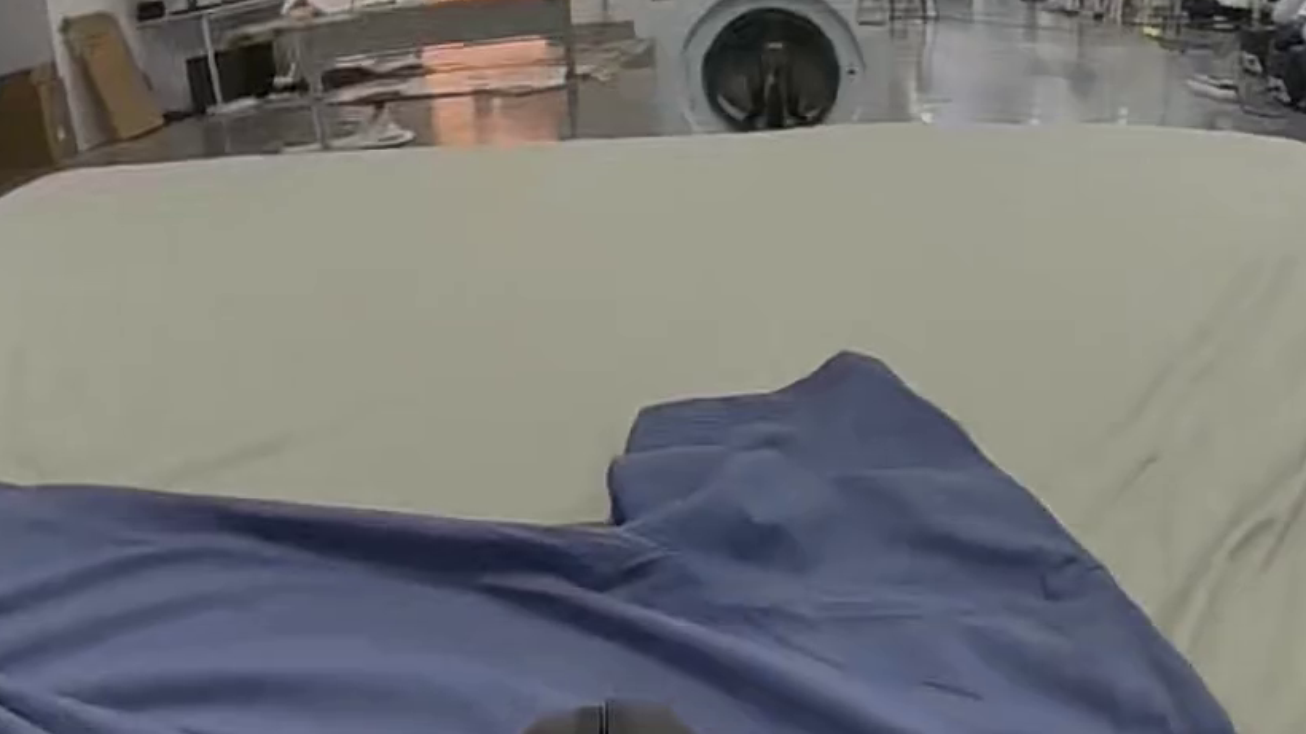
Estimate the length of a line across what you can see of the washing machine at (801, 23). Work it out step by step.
Actual size ≈ 58.9 cm
Edges: (650, 30), (884, 20)
Apparent size = √((884 - 650)² + (30 - 20)²) = 234 px
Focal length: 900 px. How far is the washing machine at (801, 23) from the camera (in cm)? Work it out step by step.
Depth = focal length × actual size / apparent size = 900 × 58.9 / 234 = 226.5 cm
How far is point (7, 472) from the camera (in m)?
0.493
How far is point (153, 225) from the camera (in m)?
1.000
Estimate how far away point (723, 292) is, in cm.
67.0
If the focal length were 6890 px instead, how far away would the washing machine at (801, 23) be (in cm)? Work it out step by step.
Depth = focal length × actual size / apparent size = 6890 × 58.9 / 234 = 1734.3 cm
